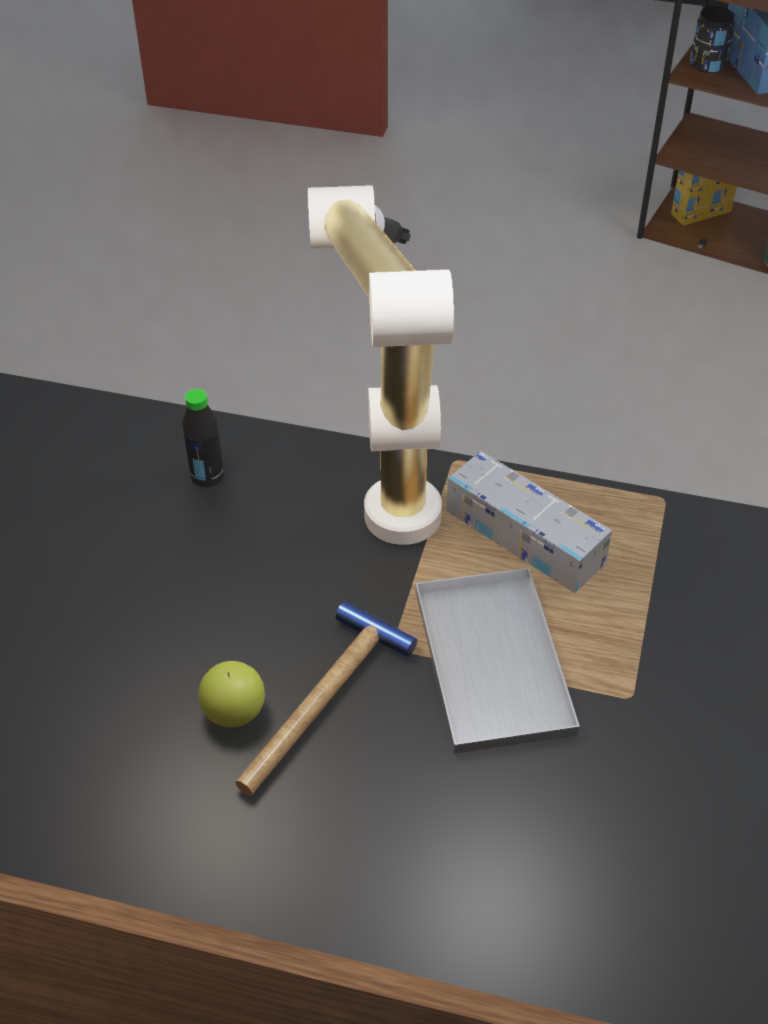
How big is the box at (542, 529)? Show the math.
Actual size ≈ 23.8 cm
Endpoints: (454, 473), (601, 567)
Size in the image = √((601 − 454)² + (567 − 473)²) = 174 px
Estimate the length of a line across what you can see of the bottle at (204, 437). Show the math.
Actual size ≈ 4.6 cm
Endpoints: (185, 440), (218, 435)
Size in the image = √((218 − 185)² + (440 − 435)²) = 33 px
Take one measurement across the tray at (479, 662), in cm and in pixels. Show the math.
Actual size ≈ 15.9 cm
Endpoints: (435, 673), (553, 645)
Size in the image = √((553 − 435)² + (673 − 645)²) = 121 px
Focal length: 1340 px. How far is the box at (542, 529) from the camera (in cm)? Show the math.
Distance from the camera = focal length × actual size / size in the image = 1340 × 23.8 / 174 = 183.3 cm
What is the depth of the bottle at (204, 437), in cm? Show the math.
Distance from the camera = focal length × actual size / size in the image = 1340 × 4.6 / 33 = 186.8 cm
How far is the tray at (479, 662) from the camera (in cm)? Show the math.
Distance from the camera = focal length × actual size / size in the image = 1340 × 15.9 / 121 = 176.1 cm
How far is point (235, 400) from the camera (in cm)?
312.2
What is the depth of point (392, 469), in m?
1.78
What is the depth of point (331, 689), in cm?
166.3
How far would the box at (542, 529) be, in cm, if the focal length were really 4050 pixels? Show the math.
Distance from the camera = focal length × actual size / size in the image = 4050 × 23.8 / 174 = 554.0 cm
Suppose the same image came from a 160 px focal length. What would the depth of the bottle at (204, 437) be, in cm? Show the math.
Distance from the camera = focal length × actual size / size in the image = 160 × 4.6 / 33 = 22.3 cm
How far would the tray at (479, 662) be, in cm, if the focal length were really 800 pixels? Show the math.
Distance from the camera = focal length × actual size / size in the image = 800 × 15.9 / 121 = 105.1 cm
